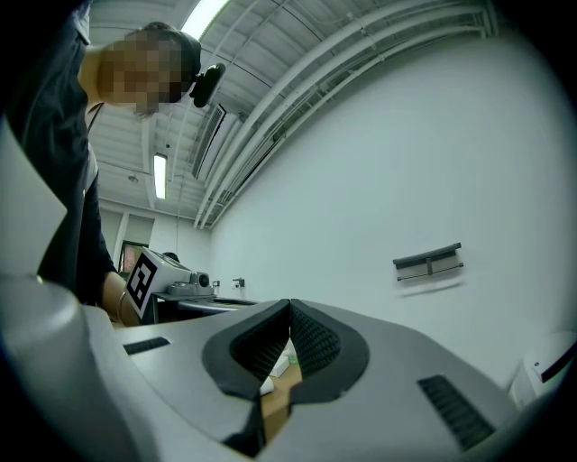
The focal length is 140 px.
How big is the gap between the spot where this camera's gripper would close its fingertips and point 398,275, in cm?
68.2

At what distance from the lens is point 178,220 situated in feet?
9.998

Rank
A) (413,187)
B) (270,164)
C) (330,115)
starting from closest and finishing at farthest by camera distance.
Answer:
(413,187) → (330,115) → (270,164)

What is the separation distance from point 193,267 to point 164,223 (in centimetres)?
139.7

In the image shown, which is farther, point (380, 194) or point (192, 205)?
point (192, 205)

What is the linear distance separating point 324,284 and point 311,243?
29.6 centimetres

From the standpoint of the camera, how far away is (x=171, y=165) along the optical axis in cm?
174.1

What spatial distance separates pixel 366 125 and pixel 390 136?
22.7 cm

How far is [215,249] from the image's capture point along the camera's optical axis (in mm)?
2915

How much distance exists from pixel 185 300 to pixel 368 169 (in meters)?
0.956

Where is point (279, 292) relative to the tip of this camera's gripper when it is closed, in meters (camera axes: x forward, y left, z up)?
(0.993, 0.085, -0.476)

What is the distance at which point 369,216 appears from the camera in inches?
26.85

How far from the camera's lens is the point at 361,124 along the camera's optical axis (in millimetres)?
783

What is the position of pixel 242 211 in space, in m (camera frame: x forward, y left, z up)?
(2.025, 0.737, 0.298)

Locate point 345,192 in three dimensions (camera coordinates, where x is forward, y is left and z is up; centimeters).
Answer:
(81.5, -35.8, 24.4)

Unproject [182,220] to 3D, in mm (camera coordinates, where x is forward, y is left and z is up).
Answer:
(3106, 2891, 277)

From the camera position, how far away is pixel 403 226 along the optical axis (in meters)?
0.543

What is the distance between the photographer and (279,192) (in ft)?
4.476

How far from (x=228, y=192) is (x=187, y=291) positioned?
254.5 centimetres

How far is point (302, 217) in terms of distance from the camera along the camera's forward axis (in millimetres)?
1063

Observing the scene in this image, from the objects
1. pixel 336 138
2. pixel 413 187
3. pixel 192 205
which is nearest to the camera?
pixel 413 187

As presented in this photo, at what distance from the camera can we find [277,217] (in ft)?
4.313

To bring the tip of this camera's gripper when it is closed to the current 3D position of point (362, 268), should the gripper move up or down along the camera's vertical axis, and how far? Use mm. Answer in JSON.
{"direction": "down", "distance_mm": 147}

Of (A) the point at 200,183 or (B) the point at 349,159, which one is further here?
(A) the point at 200,183

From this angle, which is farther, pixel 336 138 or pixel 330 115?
pixel 330 115

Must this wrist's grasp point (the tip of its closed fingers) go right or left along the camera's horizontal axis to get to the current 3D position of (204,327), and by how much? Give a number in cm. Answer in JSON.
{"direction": "left", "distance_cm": 3.4}

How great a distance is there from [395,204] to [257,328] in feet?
2.575
